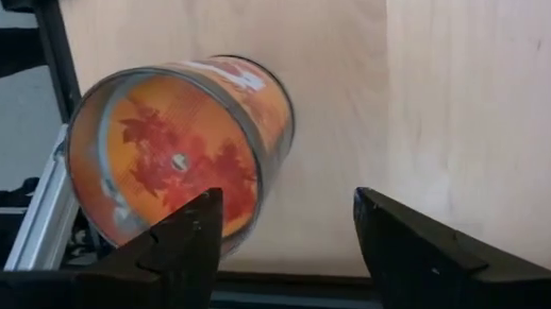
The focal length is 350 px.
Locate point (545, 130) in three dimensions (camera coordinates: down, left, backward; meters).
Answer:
(-0.012, -0.130, -0.174)

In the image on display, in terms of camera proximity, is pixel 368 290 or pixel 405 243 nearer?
pixel 405 243

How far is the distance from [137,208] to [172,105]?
0.049m

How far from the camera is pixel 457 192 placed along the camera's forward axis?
0.625ft

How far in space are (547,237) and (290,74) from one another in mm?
159

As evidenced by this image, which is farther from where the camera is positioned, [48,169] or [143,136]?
[48,169]

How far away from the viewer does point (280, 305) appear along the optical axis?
8.47 inches

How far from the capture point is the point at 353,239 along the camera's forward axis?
21.0 centimetres

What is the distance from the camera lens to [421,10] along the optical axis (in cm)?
16.7

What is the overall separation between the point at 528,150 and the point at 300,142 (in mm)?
113

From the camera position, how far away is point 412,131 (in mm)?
185

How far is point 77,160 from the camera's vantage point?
12.8 cm

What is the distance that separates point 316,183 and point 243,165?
8.5 centimetres

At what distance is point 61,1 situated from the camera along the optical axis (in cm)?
19.8

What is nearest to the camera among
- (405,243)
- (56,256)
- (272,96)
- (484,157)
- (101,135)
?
(405,243)

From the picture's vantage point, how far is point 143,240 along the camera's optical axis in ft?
0.230

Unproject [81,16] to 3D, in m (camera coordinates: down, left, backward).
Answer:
(-0.085, 0.119, -0.199)

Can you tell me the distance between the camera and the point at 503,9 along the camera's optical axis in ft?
0.530

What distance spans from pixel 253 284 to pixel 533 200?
0.534 ft

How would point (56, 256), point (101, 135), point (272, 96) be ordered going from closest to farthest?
point (101, 135), point (272, 96), point (56, 256)

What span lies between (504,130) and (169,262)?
0.179 meters

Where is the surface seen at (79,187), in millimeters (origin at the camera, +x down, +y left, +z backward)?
(13, 77, -130)

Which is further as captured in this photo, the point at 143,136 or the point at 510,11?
the point at 510,11
